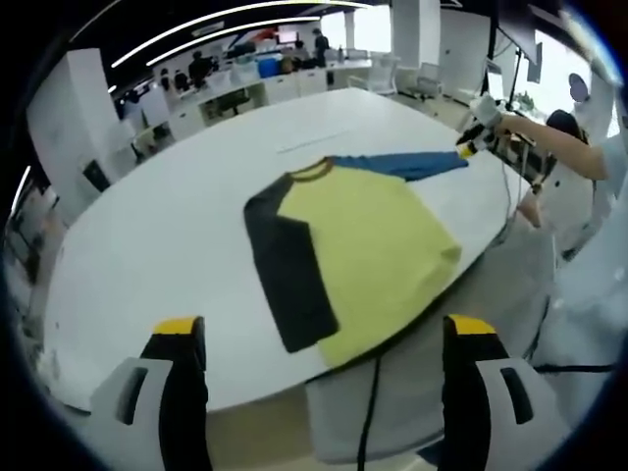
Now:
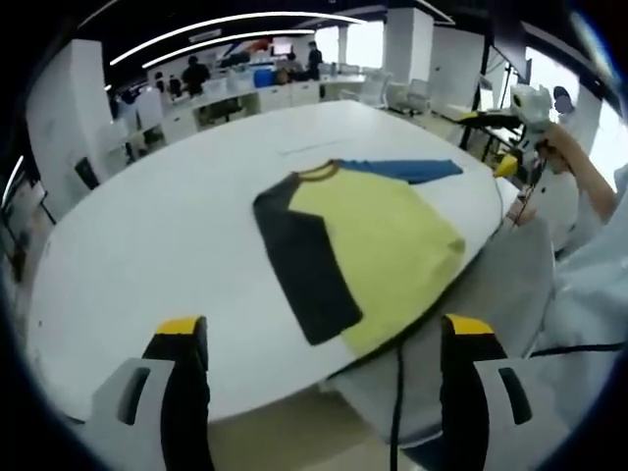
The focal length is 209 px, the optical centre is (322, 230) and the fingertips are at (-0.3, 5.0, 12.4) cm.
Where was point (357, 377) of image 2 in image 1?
[328, 387]
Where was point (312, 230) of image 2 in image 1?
[297, 237]
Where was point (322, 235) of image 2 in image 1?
[307, 243]
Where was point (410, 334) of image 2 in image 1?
[388, 347]
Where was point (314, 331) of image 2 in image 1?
[292, 340]
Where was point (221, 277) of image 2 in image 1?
[213, 282]
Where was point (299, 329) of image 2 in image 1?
[278, 336]
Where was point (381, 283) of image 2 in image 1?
[362, 293]
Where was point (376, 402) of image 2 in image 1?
[335, 419]
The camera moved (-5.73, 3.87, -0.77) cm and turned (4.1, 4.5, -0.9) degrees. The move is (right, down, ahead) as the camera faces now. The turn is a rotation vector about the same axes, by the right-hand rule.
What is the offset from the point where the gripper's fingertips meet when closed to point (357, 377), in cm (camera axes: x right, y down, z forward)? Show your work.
Same point in image 1: (328, 387)
Lens distortion: too large to triangulate
Estimated depth ≈ 22.2 cm
Right of the camera ≈ 4.6 cm
Down from the camera ≈ 19.3 cm
Offset = (right, down, depth) − fingertips = (4.6, 19.3, 22.2) − (-0.3, 5.0, 12.4) = (4.9, 14.3, 9.8) cm
Between the fingers? no
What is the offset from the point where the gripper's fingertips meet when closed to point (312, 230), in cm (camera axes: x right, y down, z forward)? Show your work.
Same point in image 1: (297, 237)
Lens distortion: small
With the camera's turn undone = (297, 237) rotated by (-4.1, -4.5, 0.9) degrees = (280, 252)
Shift in x = 280 − 312 = -32 px
Pixels from centre = 280 − 322 = -42 px
Depth = (focal length × move right − pixels from centre × move ahead) ÷ shift = (209 × (-5.73) − (-42) × (-0.77)) ÷ (-32) = (-1197.57 − 32.34) ÷ (-32) = -1229.91 ÷ (-32) = 38.4 cm
Right of the camera = (x − centre x) × depth ÷ focal length = (312 − 322) × 38.4 ÷ 209 = -1.8 cm
Down from the camera = (y − centre y) × depth ÷ focal length = (230 − 230) × 38.4 ÷ 209 = 0.0 cm
Offset = (right, down, depth) − fingertips = (-1.8, 0.0, 38.4) − (-0.3, 5.0, 12.4) = (-1.5, -5.0, 26.0) cm
Between the fingers? no
